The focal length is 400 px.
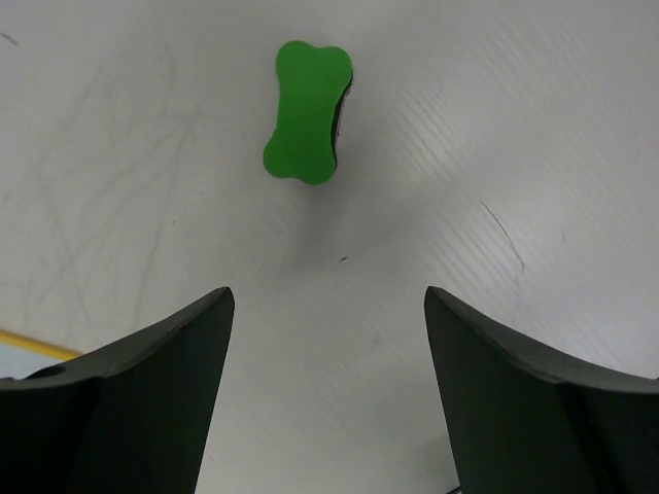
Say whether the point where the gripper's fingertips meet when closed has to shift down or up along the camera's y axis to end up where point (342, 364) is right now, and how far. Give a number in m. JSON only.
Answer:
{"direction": "down", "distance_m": 0.058}

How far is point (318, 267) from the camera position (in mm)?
253

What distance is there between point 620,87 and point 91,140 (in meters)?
0.303

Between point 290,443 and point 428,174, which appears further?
point 290,443

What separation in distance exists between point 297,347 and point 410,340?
7.5 centimetres

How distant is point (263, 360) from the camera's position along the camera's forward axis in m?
0.274

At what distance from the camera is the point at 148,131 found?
0.793 ft

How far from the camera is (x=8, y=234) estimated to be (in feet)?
0.887

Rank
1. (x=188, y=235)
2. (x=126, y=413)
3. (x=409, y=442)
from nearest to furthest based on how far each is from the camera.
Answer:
(x=126, y=413)
(x=188, y=235)
(x=409, y=442)

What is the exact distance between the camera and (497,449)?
0.086 meters

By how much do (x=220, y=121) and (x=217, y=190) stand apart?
0.041m

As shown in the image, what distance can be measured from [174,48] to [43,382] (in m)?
0.216

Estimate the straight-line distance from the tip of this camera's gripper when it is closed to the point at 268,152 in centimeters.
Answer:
11.0

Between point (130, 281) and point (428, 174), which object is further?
point (130, 281)

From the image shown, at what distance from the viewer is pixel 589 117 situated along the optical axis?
0.698ft

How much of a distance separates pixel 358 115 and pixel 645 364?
0.757 feet

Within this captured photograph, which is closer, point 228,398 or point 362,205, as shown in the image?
point 362,205

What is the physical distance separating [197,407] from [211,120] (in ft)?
0.577

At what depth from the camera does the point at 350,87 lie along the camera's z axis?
0.221 m

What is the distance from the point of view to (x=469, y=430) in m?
0.104

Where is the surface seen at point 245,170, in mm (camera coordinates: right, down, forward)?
(-51, -49, 242)

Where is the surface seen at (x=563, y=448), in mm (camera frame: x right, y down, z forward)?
(37, 31, 63)

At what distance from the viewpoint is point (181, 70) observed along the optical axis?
23.0 cm

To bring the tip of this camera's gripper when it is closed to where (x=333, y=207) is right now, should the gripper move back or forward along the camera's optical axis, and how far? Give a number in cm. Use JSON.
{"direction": "forward", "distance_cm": 9.2}

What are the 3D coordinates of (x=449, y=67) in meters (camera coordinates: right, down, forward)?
(0.064, -0.099, 0.214)

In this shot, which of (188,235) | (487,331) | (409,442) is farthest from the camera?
(409,442)

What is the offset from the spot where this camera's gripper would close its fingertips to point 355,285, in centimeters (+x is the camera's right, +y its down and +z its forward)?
(1.7, 0.3, 10.4)
